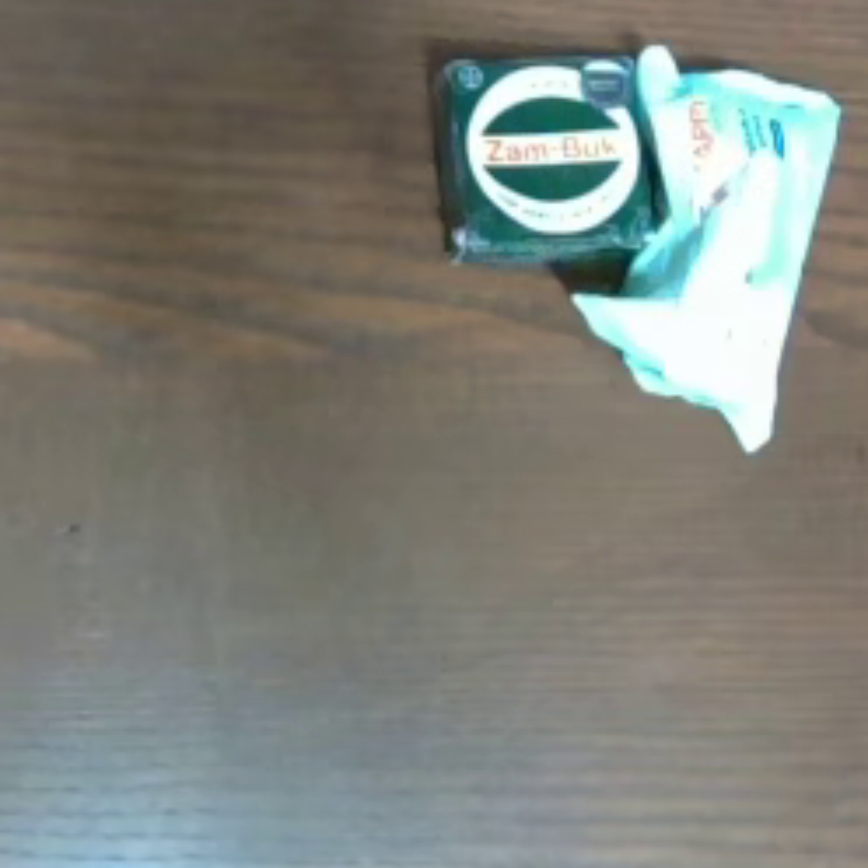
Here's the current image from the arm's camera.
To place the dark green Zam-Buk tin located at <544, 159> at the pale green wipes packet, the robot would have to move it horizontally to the right in the image.
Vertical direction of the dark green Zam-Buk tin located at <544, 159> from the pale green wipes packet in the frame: up
